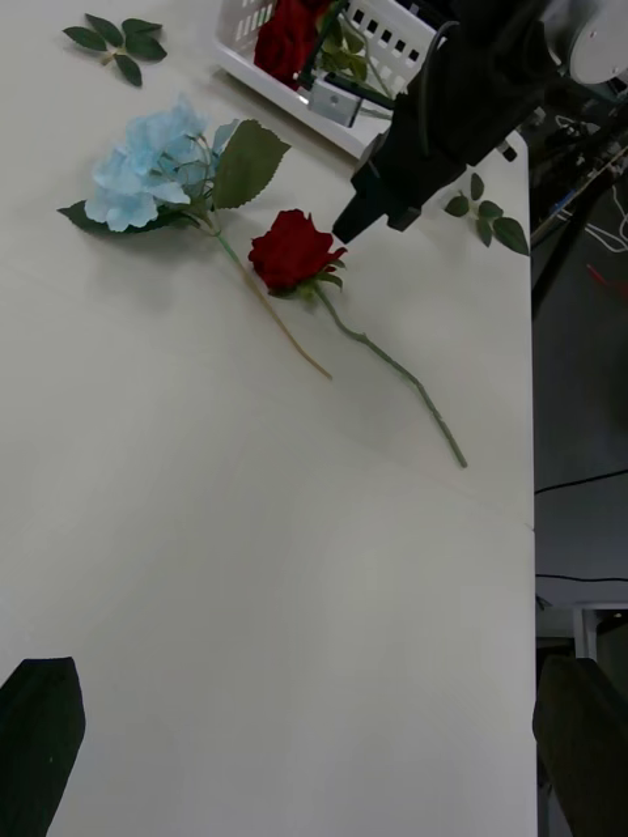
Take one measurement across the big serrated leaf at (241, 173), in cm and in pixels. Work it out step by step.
Actual size ≈ 8.8 cm
Opposite edges: (223, 207), (267, 130)
Apparent size = √((267 - 223)² + (207 - 130)²) = 89 px
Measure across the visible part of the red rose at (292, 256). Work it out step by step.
Actual size ≈ 6.9 cm
Opposite edges: (266, 284), (317, 230)
Apparent size = √((317 - 266)² + (284 - 230)²) = 74 px
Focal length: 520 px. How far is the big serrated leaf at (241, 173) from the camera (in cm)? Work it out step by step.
Depth = focal length · actual size / apparent size = 520 · 8.8 / 89 = 51.4 cm
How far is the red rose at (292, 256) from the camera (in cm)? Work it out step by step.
Depth = focal length · actual size / apparent size = 520 · 6.9 / 74 = 48.5 cm
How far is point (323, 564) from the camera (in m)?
0.39
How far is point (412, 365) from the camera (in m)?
0.54
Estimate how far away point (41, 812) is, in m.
0.08
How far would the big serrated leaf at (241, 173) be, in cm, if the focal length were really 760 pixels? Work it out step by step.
Depth = focal length · actual size / apparent size = 760 · 8.8 / 89 = 75.1 cm
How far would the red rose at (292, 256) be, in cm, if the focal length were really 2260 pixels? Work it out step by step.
Depth = focal length · actual size / apparent size = 2260 · 6.9 / 74 = 210.7 cm
